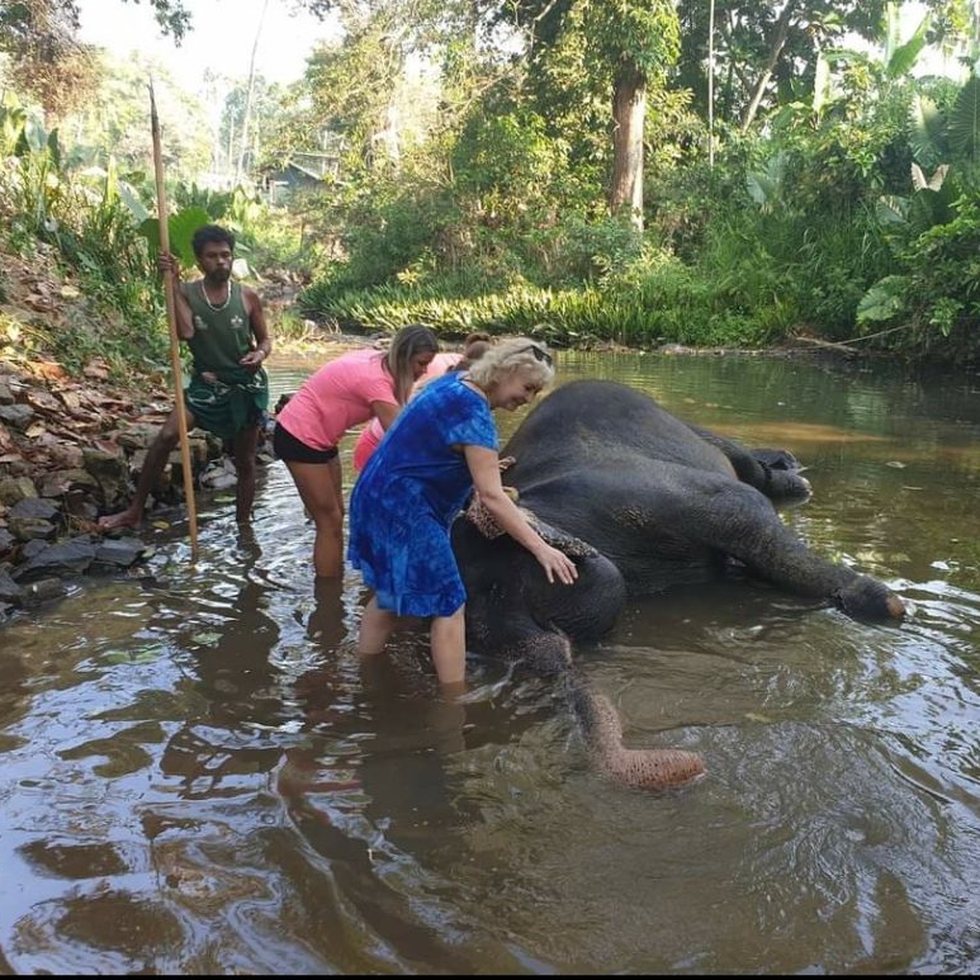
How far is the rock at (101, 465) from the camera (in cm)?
615.6
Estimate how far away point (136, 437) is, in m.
7.074
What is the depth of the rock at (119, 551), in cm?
530.1
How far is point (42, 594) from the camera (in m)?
4.754
